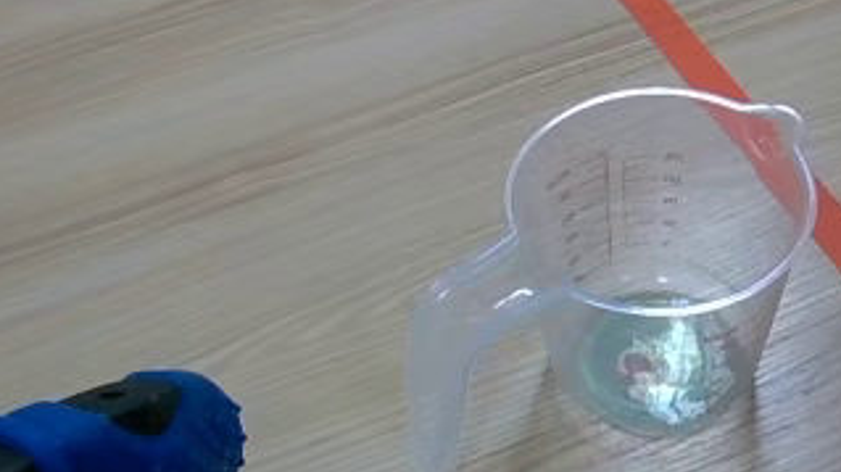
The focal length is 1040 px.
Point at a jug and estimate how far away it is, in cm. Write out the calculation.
Location: (657, 204)
Opposite edges: (565, 113), (641, 433)
Size in the image = sqrt((641 - 565)^2 + (433 - 113)^2) = 329 px
Real size ≈ 11.1 cm
Depth = focal length * real size / size in the image = 1040 * 11.1 / 329 = 35.1 cm
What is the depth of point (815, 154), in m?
0.442
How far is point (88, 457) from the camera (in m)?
0.088
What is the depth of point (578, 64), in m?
0.483
